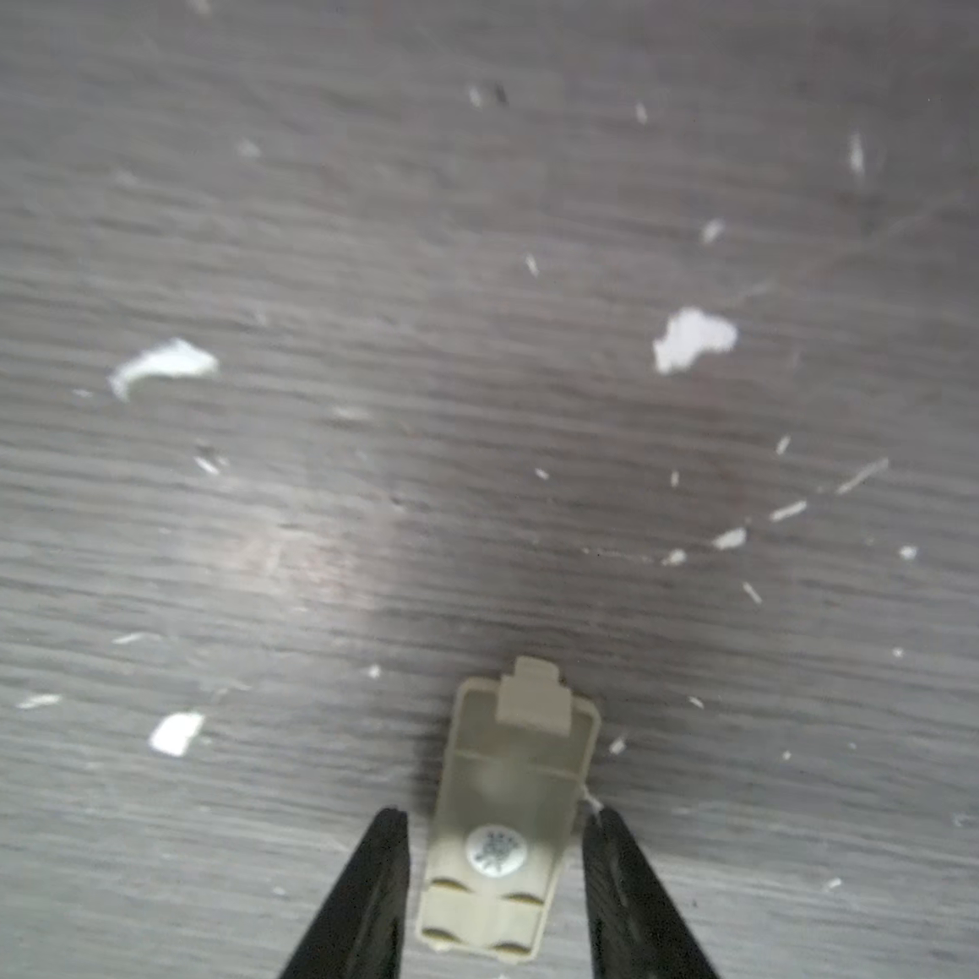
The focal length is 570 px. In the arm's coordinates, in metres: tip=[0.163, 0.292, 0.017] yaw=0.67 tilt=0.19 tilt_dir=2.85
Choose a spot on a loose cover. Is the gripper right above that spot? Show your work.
Loose cover: at (508, 783)
Where the gripper would land: (494, 818)
Gap right in the picture ≈ 0.003 m
Gap up in the picture ≈ 0.007 m
Picture right, in the arm's axes = (cos(yaw), sin(yaw)) = (cos(0.67), sin(0.67)) = (0.784, 0.621)
Picture up, in the arm's axes = (-sin(yaw), cos(yaw)) = (-0.621, 0.784)
Move = gap right * picture right + gap up * picture up = 0.003 * (0.784, 0.621) + 0.007 * (-0.621, 0.784) = (-0.002, 0.007) m
Goal = tip + move = (0.163, 0.292) + (-0.002, 0.007) = (0.161, 0.299) m
Length of the move = sqrt((-0.002)^2 + 0.007^2) = 0.007 m
Lined up (within 0.02 m)? 0.007 < 0.02, so yes
